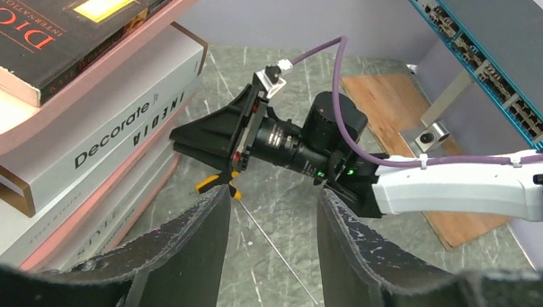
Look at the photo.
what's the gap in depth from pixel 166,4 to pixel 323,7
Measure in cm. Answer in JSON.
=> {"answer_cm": 56.0}
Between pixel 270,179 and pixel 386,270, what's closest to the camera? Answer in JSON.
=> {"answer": "pixel 386,270"}
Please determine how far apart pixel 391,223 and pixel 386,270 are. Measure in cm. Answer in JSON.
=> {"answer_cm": 67.4}
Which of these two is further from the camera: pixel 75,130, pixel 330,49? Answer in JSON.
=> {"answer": "pixel 330,49"}
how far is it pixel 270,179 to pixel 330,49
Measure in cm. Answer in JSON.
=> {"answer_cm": 43.8}
